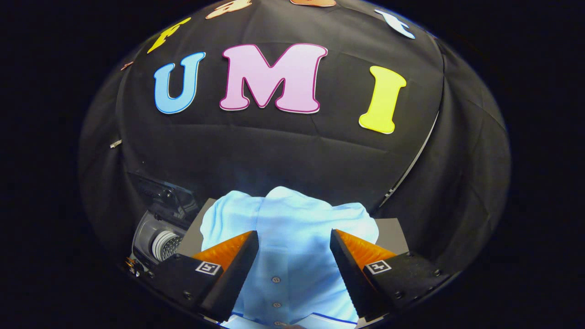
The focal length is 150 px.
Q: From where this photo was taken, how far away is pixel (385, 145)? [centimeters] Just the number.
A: 48.2
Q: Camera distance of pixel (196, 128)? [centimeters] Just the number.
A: 47.2
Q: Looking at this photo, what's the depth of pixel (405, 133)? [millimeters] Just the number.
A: 442
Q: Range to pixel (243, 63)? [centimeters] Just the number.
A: 33.6
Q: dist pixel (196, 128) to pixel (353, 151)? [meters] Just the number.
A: 0.609
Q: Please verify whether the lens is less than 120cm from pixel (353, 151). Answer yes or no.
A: yes
